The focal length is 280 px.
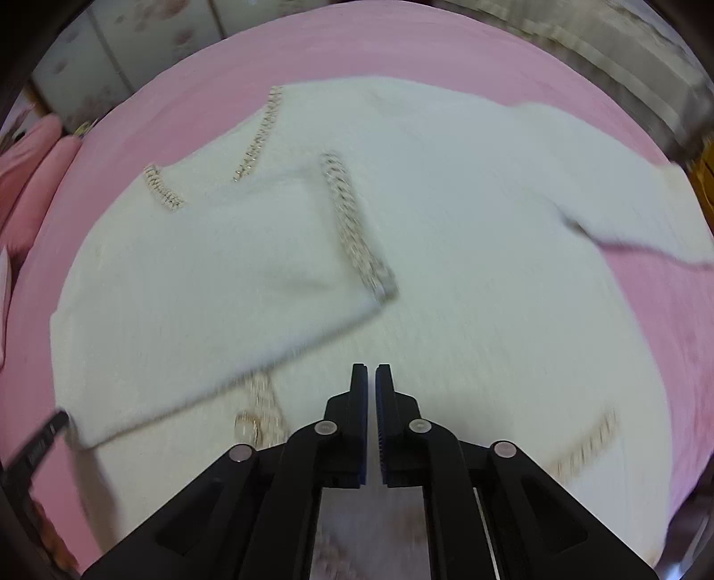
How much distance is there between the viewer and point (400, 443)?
0.07 metres

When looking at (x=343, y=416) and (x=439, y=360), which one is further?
(x=439, y=360)

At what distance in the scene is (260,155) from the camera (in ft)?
0.58

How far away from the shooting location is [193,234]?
15.6 centimetres

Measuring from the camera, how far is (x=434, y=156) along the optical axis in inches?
6.36

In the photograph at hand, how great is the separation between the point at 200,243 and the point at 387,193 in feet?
0.40

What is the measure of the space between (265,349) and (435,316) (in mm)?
84

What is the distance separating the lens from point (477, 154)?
16.0cm

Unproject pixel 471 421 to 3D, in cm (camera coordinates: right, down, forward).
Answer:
(5.1, 5.6, 11.1)

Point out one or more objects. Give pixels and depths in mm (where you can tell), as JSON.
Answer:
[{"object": "button", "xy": [248, 428], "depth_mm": 119}, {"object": "floral-panelled wardrobe", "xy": [133, 45]}]

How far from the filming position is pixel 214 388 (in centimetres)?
12.5

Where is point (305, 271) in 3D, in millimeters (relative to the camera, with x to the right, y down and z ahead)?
(-28, -15, 140)

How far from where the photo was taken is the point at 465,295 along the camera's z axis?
131 mm

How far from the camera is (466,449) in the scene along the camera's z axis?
70mm

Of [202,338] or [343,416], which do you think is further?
[202,338]

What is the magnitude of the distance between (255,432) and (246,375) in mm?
29

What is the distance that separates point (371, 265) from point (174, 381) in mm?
131
